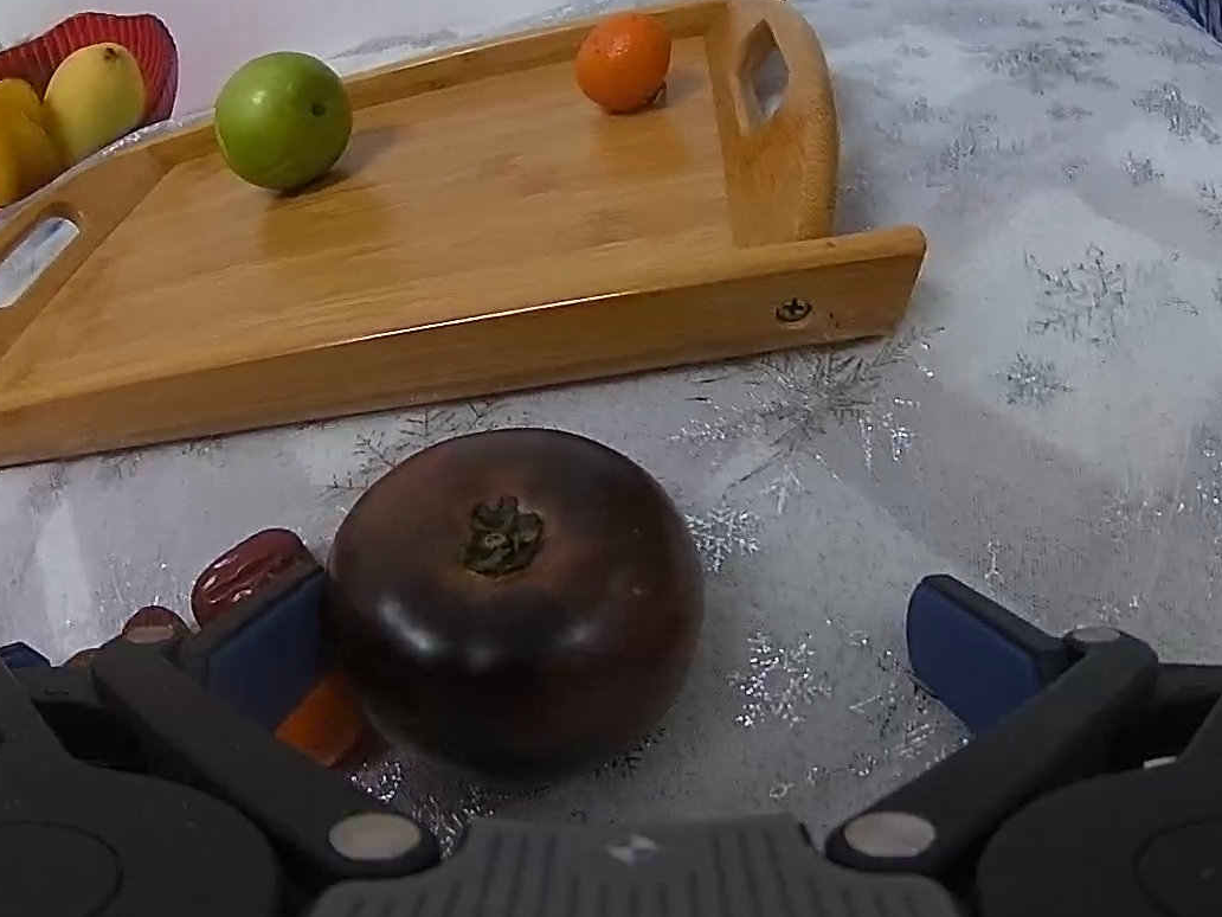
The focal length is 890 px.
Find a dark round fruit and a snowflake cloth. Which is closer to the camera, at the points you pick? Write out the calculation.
Dark round fruit: pixel (518, 598), depth: about 11.6 cm
Snowflake cloth: pixel (1178, 351), depth: about 18.9 cm
Comparison: 11.6 < 18.9
Answer: dark round fruit
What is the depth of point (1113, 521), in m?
0.16
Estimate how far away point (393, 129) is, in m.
0.39
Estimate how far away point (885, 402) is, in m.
0.20
